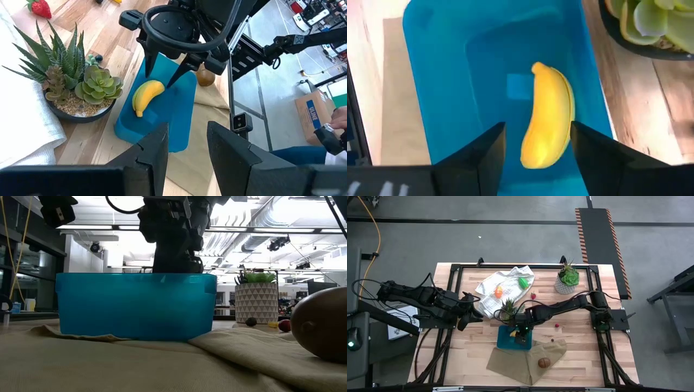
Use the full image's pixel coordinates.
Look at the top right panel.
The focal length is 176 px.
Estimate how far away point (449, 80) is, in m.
0.16
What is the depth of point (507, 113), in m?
0.18
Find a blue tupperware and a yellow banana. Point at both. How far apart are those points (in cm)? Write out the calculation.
Blue tupperware: pixel (444, 81), depth: about 15.7 cm
Yellow banana: pixel (548, 117), depth: about 14.0 cm
Difference across the image: about 9.6 cm
Depth difference = 15.7 - 14.0 = 1.7 cm
Total distance = sqrt(difference across the image^2 + depth difference^2) = sqrt(9.6^2 + 1.7^2) = 9.7 cm
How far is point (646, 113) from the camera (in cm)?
15.3
